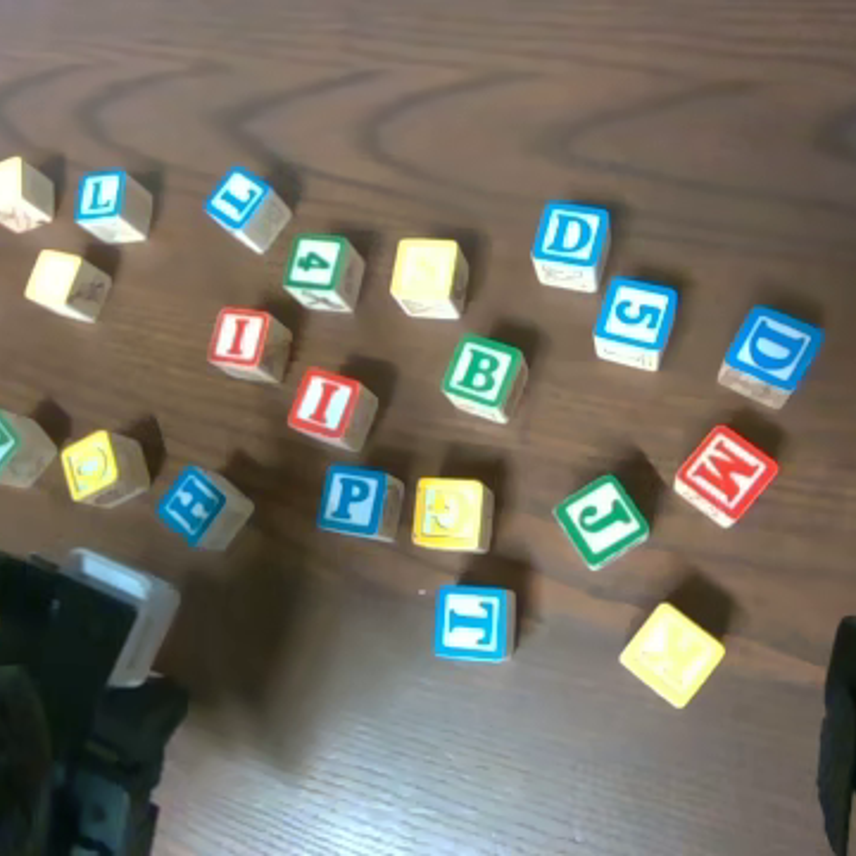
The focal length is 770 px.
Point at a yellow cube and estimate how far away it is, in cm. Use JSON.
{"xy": [671, 655], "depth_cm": 30.6}
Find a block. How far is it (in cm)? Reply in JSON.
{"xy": [778, 343], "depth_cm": 32.1}
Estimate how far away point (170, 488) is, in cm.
38.8
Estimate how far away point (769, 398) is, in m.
0.34
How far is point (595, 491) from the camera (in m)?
0.33
